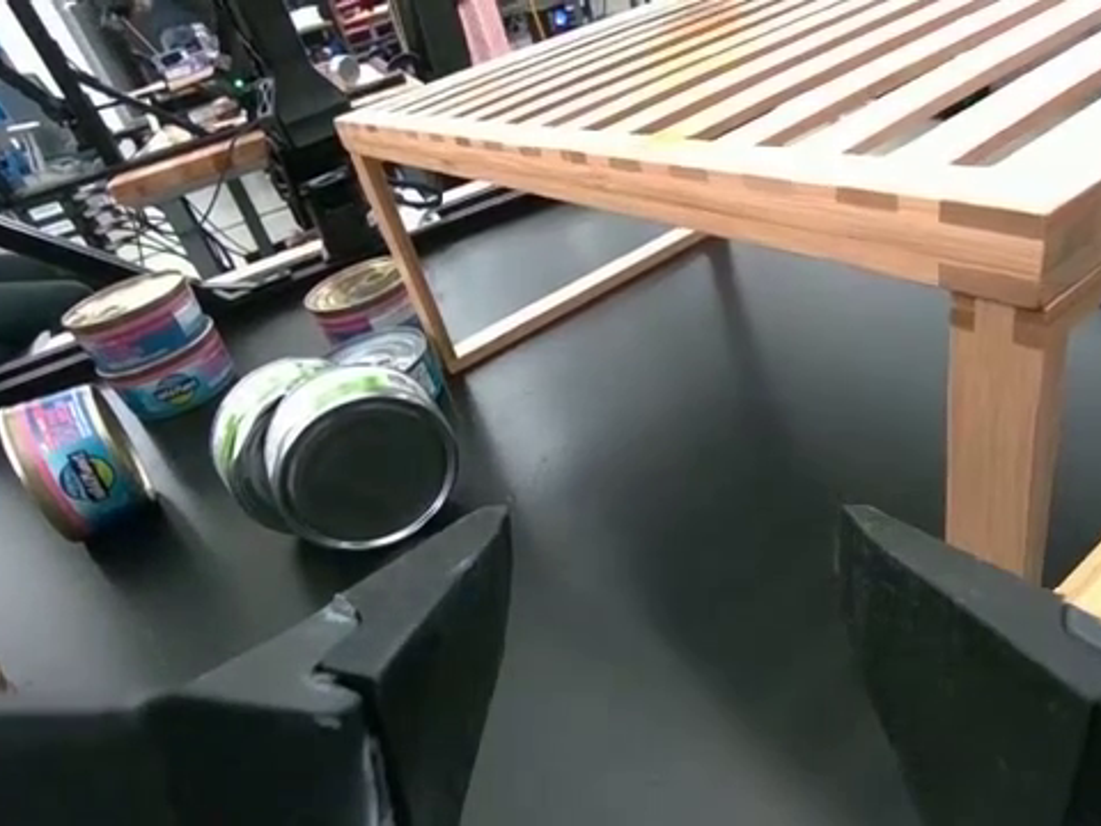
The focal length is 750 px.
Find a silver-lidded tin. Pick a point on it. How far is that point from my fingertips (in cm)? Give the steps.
Where the fingertips would meet: at (675, 540), depth ≈ 10.9 cm
Silver-lidded tin: at (361, 439), depth ≈ 33.6 cm
Ahead = object depth - fingertip depth = 33.6 - 10.9 = 22.7 cm
Right of the fingertips ≈ -11.9 cm
Down from the fingertips ≈ -0.7 cm
Straight-line distance = √(ahead² + right² + down²) = √(22.7² + (-11.9)² + (-0.7)²) = 25.6 cm
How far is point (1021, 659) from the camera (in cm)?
6.6
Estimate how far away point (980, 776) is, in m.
0.074
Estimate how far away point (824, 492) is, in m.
0.327
